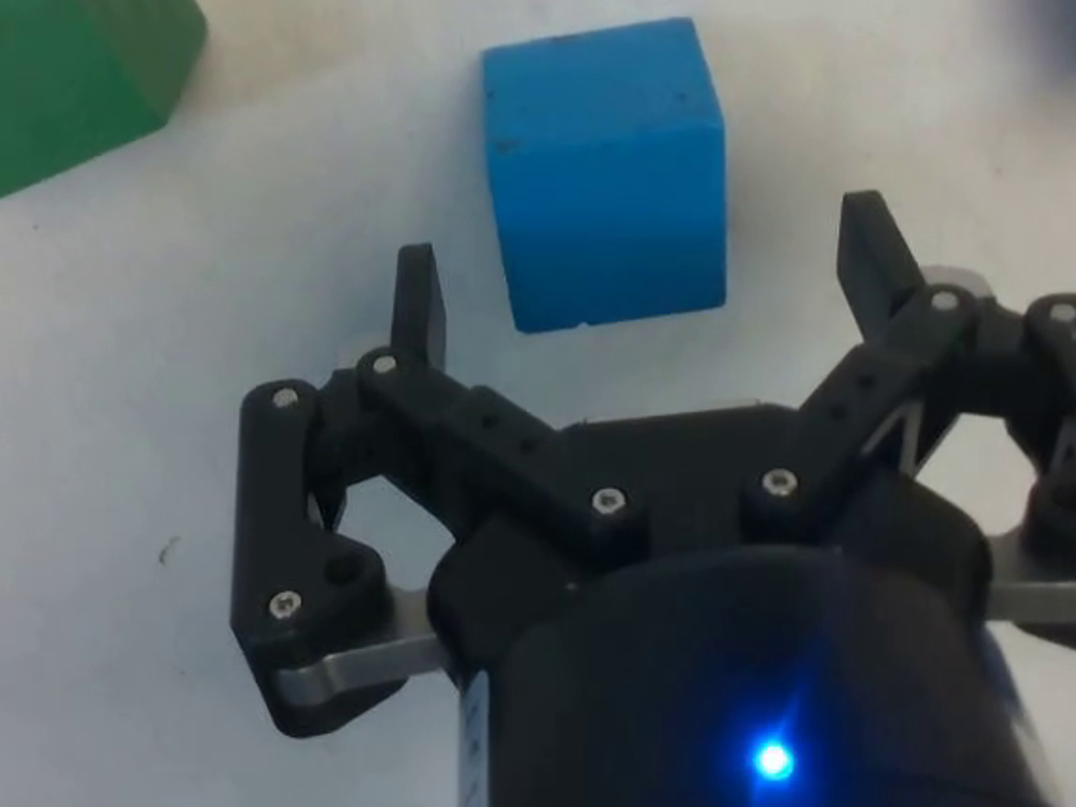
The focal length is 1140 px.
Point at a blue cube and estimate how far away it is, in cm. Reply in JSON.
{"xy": [608, 174], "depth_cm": 23.8}
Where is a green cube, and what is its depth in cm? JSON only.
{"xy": [32, 47], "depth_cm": 21.7}
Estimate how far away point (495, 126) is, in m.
0.243
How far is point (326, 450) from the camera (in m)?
0.174
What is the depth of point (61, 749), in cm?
47.0
